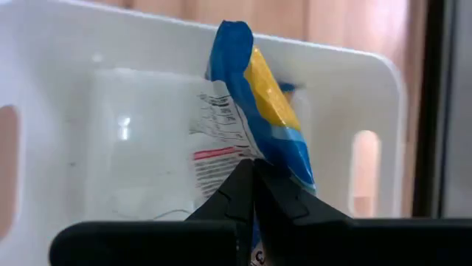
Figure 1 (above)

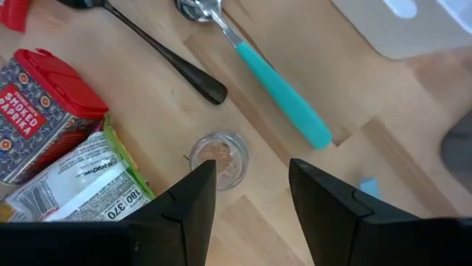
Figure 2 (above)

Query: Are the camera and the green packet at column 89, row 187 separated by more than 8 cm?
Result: yes
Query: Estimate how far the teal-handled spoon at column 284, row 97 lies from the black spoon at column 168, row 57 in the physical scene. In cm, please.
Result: approx. 10.5 cm
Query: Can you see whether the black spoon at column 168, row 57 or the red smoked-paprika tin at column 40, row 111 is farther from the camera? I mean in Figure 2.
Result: the black spoon
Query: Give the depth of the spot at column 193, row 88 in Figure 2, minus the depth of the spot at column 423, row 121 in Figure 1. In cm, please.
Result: -3.4 cm
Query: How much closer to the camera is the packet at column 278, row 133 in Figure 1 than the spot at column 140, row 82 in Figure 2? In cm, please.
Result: 12.5 cm
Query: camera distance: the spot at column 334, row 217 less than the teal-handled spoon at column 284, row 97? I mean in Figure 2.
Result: yes
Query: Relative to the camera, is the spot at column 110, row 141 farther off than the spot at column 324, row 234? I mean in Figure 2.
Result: yes
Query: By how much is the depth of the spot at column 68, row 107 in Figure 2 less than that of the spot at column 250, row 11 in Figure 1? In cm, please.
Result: 2.8 cm
